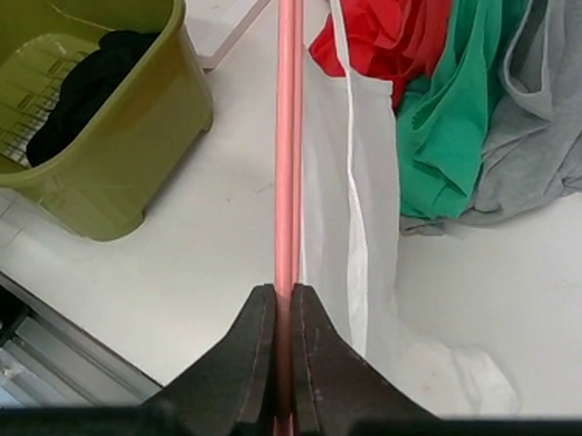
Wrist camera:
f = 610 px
Estimate the camera's range to pixel (523, 5). In mm, please.

495 millimeters, roughly.

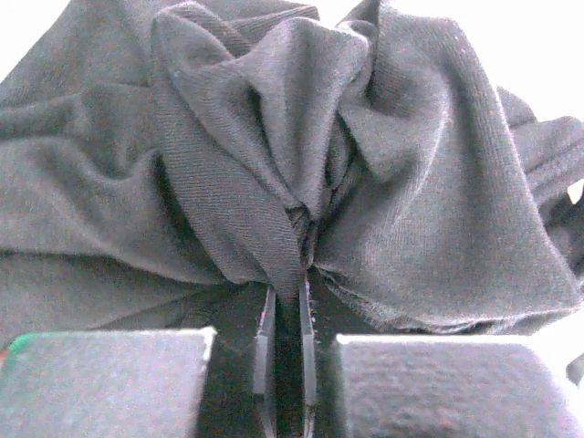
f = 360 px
Estimate the camera's range to pixel (17, 137). In mm, please.

117 millimeters, roughly.

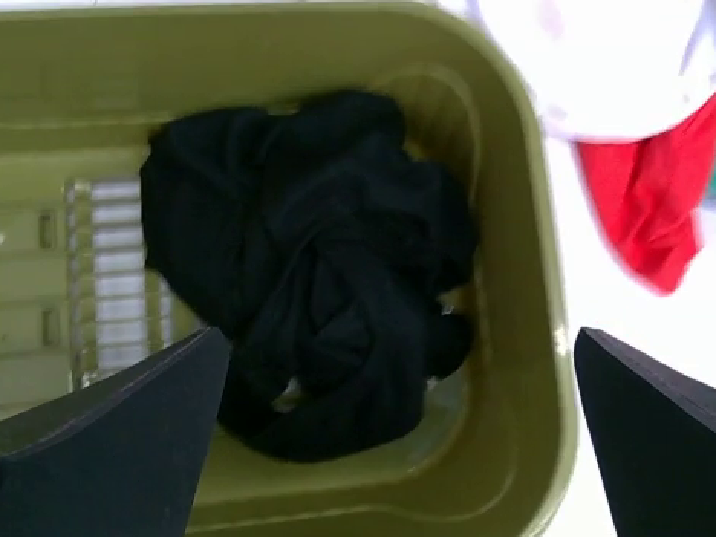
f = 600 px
Estimate the camera's range to pixel (594, 245). In mm, please.

445 millimeters, roughly.

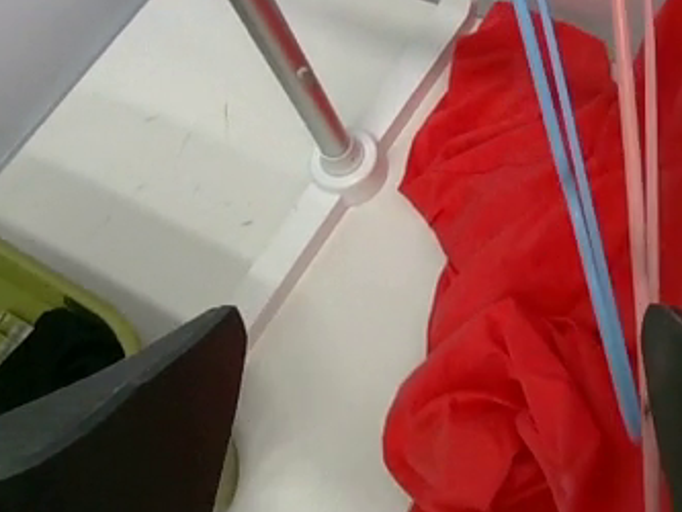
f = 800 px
Estimate the camera's range to pixel (185, 99). In mm, please.

746 millimeters, roughly.

